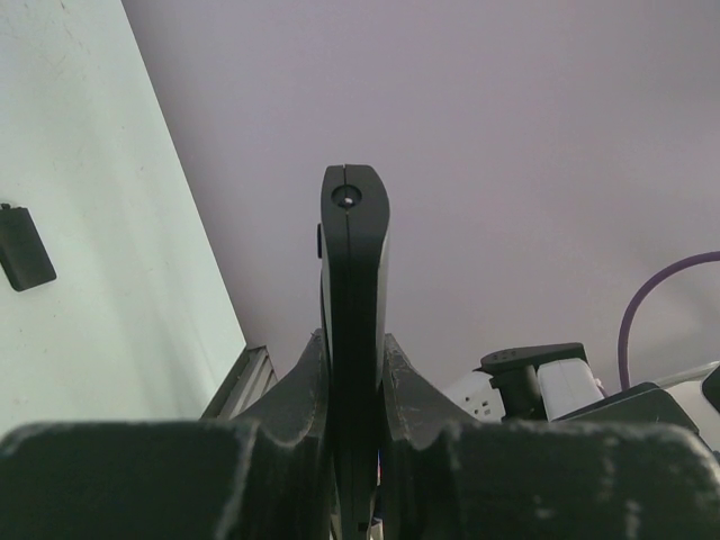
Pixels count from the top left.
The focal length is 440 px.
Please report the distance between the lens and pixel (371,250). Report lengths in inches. about 3.2 in
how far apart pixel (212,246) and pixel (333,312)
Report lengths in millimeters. about 692 mm
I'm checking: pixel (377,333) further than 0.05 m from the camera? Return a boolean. true
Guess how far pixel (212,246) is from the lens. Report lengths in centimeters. about 73.2 cm
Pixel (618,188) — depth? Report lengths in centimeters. about 72.3 cm
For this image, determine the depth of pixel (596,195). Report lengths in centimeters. about 72.4 cm
